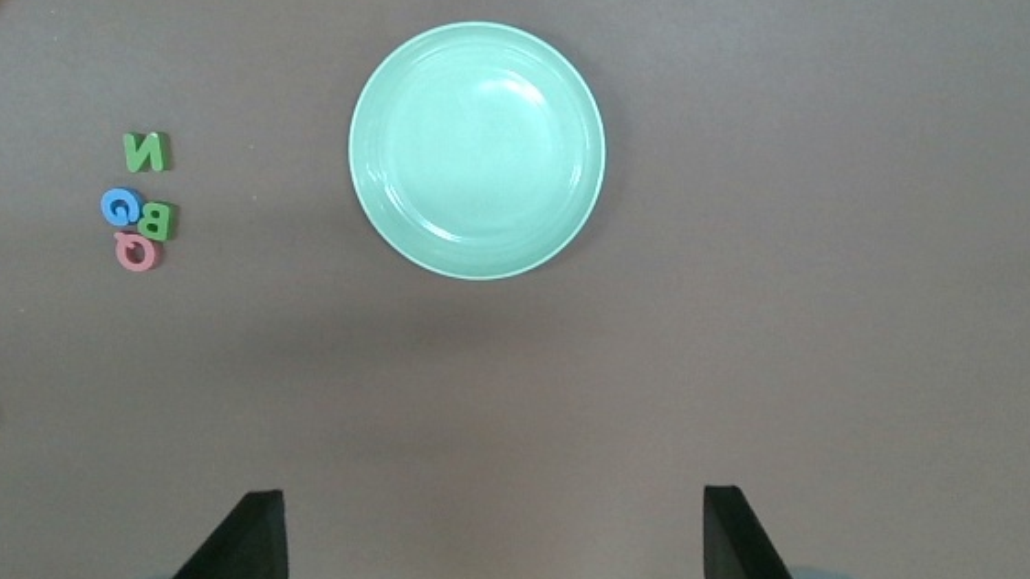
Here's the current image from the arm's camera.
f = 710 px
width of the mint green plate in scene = 199 millimetres.
